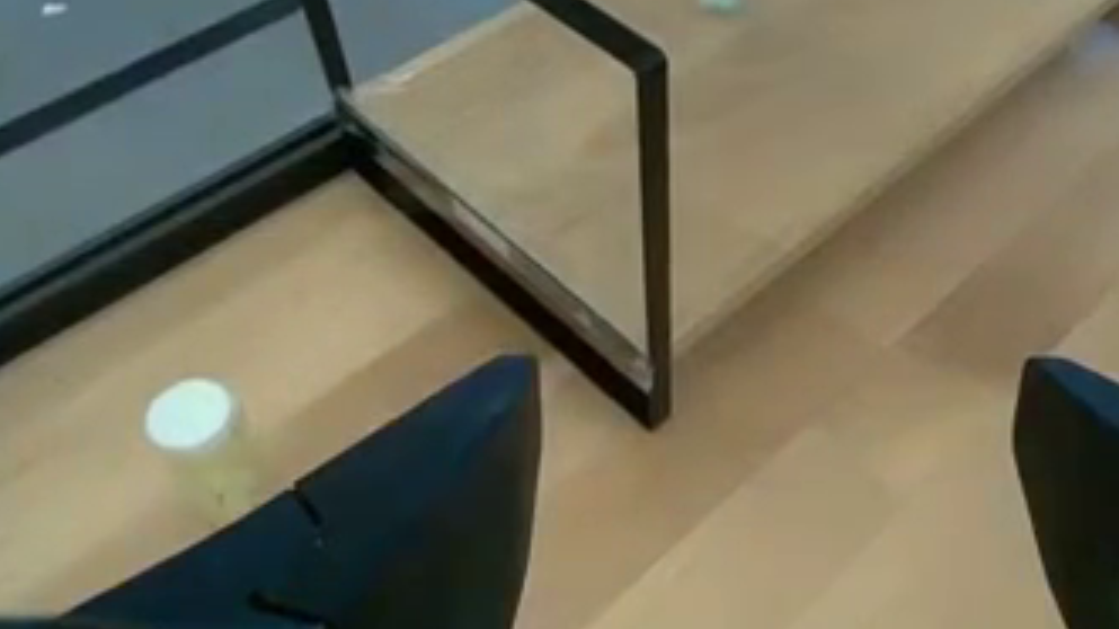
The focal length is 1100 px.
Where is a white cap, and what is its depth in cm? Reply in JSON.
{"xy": [197, 407], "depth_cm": 35.2}
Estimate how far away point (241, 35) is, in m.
1.93
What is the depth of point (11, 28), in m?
1.93
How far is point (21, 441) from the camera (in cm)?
41.1
